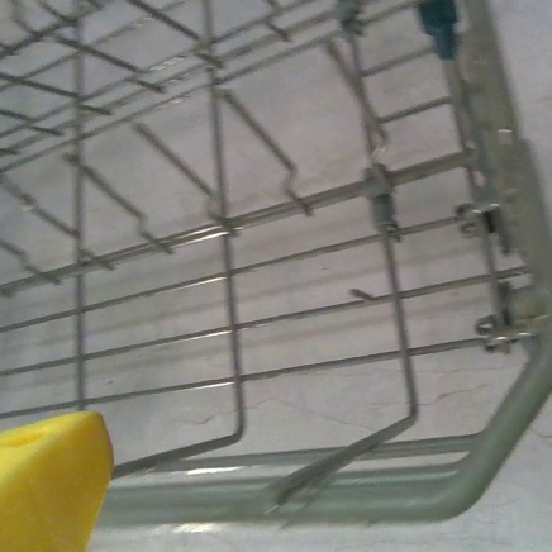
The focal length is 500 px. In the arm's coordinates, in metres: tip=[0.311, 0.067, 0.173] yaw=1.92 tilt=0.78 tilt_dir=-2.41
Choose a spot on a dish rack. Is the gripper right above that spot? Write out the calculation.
Dish rack: at (172, 114)
Where the gripper would land: (467, 401)
Offset right in the image ≈ -0.187 m
Offset up in the image ≈ 0.191 m
Image right, in the arm's axes = (cos(yaw), sin(yaw)) = (cos(1.92), sin(1.92)) = (-0.342, 0.940)
Image up, in the arm's axes = (-sin(yaw), cos(yaw)) = (-0.940, -0.342)
Move = offset right × image right + offset up × image up = -0.187 × (-0.342, 0.940) + 0.191 × (-0.940, -0.342) = (-0.116, -0.241) m
Goal = tip + move = (0.311, 0.067) + (-0.116, -0.241) = (0.195, -0.174) m
Distance to move = √((-0.116)² + (-0.241)²) = 0.267 m
Lined up (within 0.02 m)? 0.267 ≥ 0.02, so no
